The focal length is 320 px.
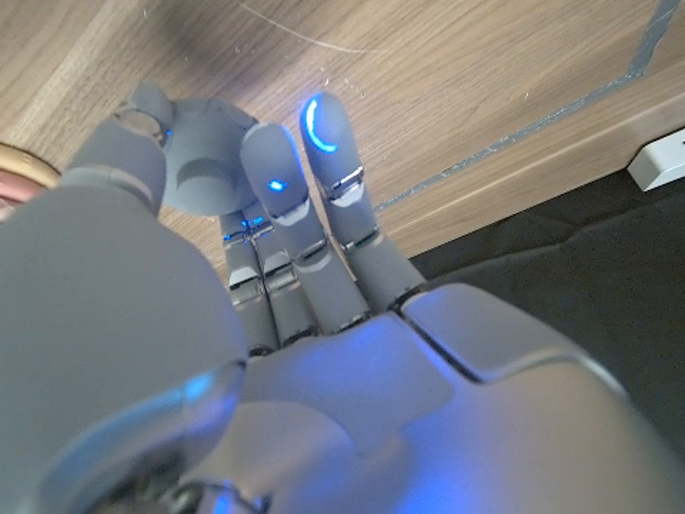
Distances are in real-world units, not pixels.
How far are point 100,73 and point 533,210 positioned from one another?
0.657m

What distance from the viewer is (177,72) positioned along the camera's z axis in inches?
7.89

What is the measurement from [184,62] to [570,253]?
62.7 centimetres

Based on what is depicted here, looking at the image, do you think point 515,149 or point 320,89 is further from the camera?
point 515,149

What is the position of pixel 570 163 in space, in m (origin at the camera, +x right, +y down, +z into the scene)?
(0.315, -0.121, 0.511)

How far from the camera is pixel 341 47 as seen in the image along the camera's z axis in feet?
0.753

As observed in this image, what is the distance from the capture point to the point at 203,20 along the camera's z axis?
0.181 metres

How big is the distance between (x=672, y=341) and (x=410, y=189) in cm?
42.1

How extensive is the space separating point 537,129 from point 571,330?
32.0 cm

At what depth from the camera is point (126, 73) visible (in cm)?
18.9

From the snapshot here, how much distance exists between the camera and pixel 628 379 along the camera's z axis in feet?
1.719

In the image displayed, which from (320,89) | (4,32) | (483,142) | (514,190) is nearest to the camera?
(4,32)

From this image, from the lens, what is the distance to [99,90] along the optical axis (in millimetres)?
192

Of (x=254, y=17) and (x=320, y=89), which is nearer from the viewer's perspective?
(x=254, y=17)

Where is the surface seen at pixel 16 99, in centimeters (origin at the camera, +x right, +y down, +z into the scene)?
(-20.9, -9.4, 17.7)

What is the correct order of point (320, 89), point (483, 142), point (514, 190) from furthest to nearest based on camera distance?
point (514, 190), point (483, 142), point (320, 89)

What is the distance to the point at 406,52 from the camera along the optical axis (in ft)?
0.826

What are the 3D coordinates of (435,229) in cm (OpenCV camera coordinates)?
(15.6, -4.4, 59.0)

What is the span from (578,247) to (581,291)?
68 millimetres

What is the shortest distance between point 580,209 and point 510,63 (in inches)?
15.89

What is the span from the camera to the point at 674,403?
1.645 ft

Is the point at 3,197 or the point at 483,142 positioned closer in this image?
the point at 3,197

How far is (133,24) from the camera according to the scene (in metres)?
0.169
